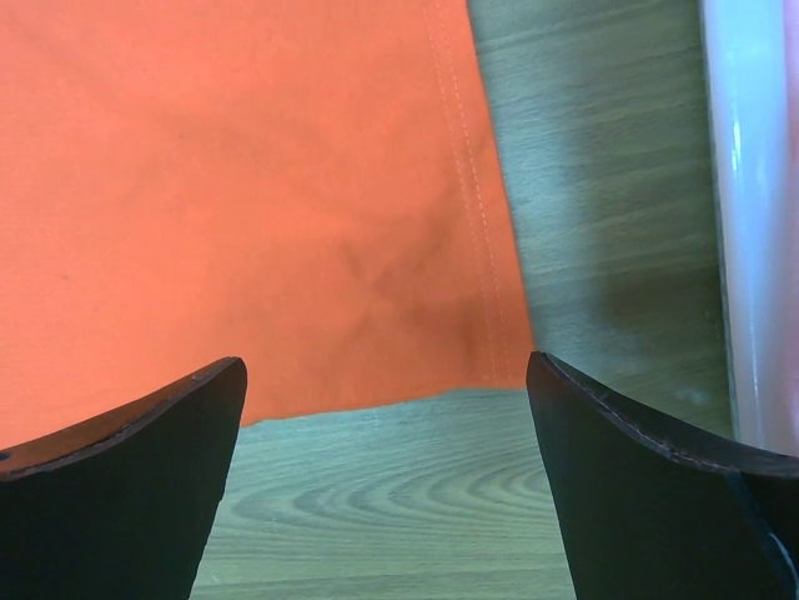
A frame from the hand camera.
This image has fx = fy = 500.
**Say whether the orange cloth at (254, 180) is left of the gripper.**
yes

**What's the forward offset of the orange cloth at (254, 180) from the fingertips along the tool axis? In mm, please.**
110 mm

